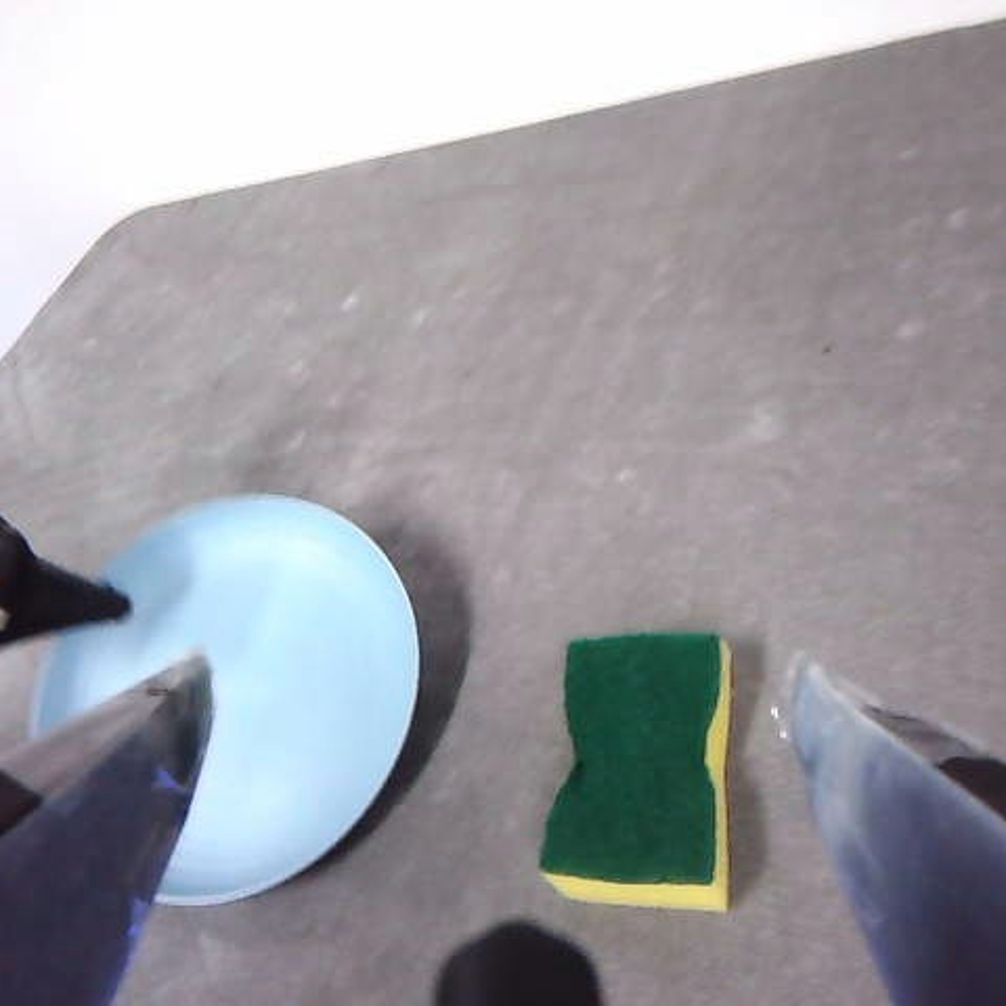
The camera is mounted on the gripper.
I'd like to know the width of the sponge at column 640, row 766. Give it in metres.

0.061 metres.

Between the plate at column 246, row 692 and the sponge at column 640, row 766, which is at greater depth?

The plate.

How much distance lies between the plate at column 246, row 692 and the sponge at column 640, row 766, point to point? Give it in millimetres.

243 millimetres.

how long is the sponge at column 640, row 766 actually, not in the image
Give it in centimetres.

10.4 centimetres.

